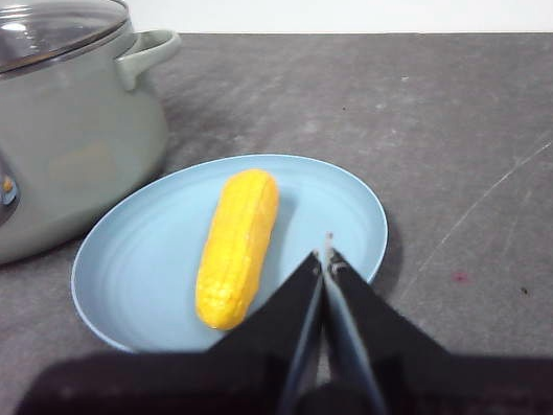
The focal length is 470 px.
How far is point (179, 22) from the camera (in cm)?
82.8
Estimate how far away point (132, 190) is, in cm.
36.1
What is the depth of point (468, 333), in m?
0.26
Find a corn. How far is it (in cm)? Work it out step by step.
Position in the image: (238, 239)
Opposite edges: (207, 241), (265, 255)
Apparent span = √((265 - 207)² + (255 - 241)²) = 60 px
True span ≈ 3.6 cm
Depth = focal length × true span / apparent span = 470 × 3.6 / 60 = 28.2 cm
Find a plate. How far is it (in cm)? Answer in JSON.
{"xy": [139, 258], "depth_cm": 32.1}
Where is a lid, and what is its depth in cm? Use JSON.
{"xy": [31, 26], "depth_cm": 42.1}
